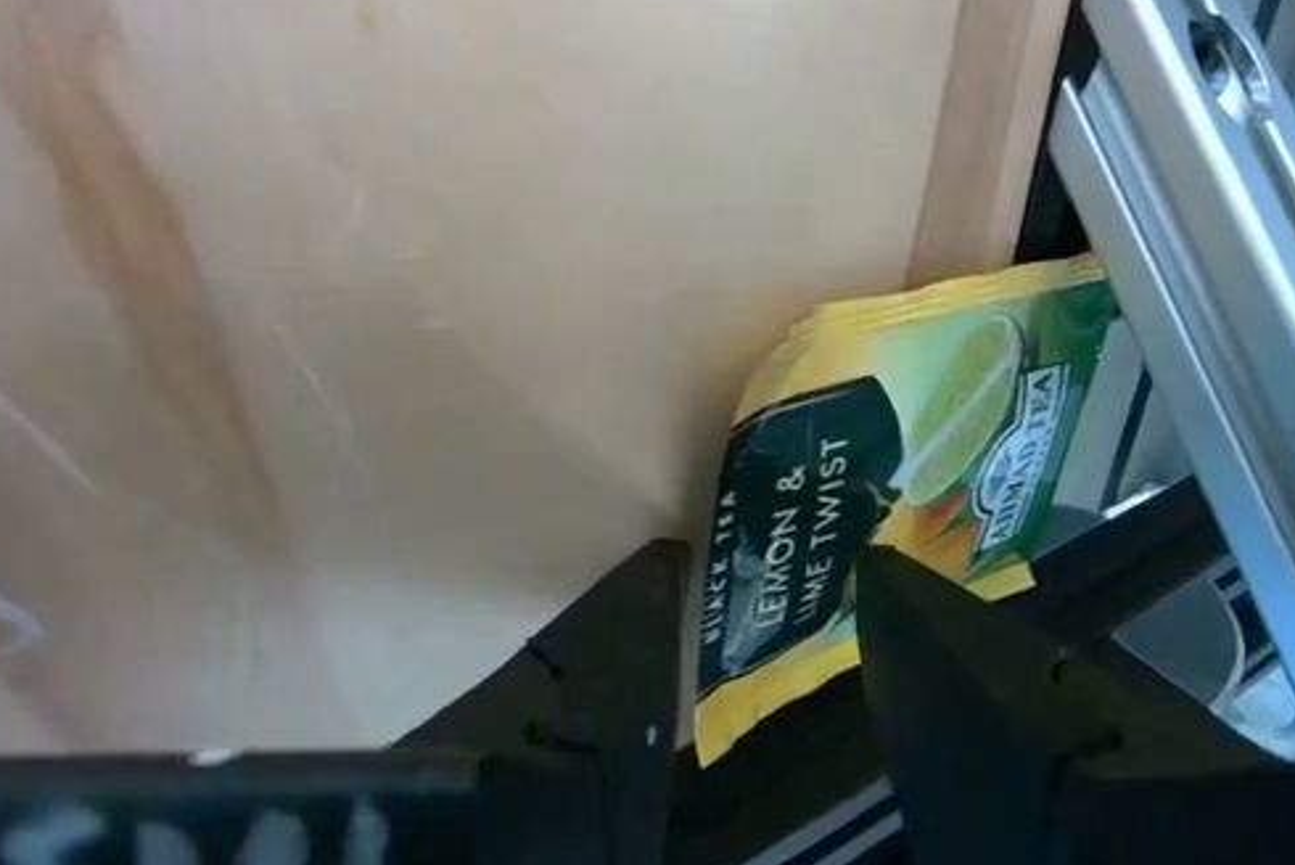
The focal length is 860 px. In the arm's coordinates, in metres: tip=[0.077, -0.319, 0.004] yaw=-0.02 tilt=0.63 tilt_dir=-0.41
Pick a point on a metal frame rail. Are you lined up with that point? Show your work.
Metal frame rail: at (1217, 263)
Spot straight below the gripper: (773, 577)
Offset right in the image: about 0.052 m
Offset up in the image: about 0.036 m
Image right, in the arm's axes = (cos(yaw), sin(yaw)) = (cos(-0.02), sin(-0.02)) = (1.000, -0.020)
Image up, in the arm's axes = (-sin(yaw), cos(yaw)) = (0.020, 1.000)
Move = offset right * image right + offset up * image up = 0.052 * (1.000, -0.020) + 0.036 * (0.020, 1.000) = (0.053, 0.035) m
Goal = tip + move = (0.077, -0.319) + (0.053, 0.035) = (0.130, -0.284) m
Distance to move = sqrt(0.053^2 + 0.035^2) = 0.064 m
Lined up (within 0.02 m)? 0.064 >= 0.02, so no
